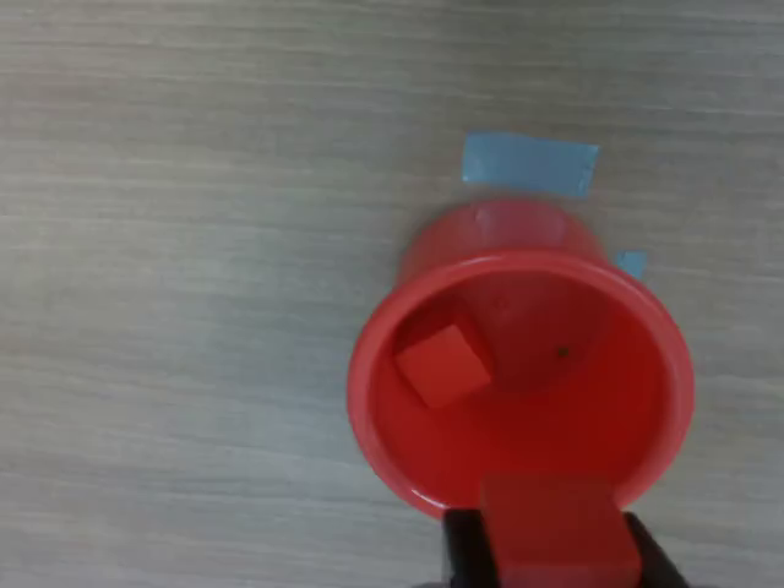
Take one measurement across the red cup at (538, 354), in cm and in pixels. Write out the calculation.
Actual span ≈ 8.9 cm
Edges: (351, 363), (686, 347)
Apparent span = sqrt((686 - 351)^2 + (363 - 347)^2) = 335 px
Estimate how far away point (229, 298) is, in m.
0.285
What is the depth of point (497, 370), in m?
0.277
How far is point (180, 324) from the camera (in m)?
0.292
